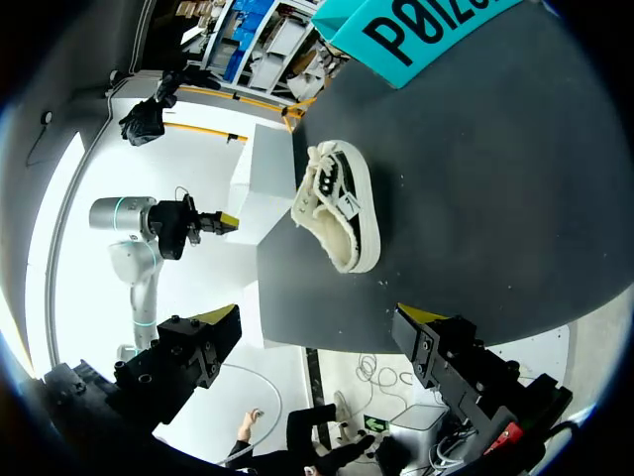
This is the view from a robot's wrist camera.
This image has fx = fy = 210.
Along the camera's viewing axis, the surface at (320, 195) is 30 centimetres out.
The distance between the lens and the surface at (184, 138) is 156 centimetres.
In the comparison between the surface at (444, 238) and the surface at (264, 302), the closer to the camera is the surface at (444, 238).
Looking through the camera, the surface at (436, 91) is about 23 centimetres away.
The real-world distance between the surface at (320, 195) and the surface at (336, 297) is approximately 20 centimetres.
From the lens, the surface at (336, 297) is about 39 centimetres away.
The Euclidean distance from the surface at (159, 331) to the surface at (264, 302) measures 71 centimetres.
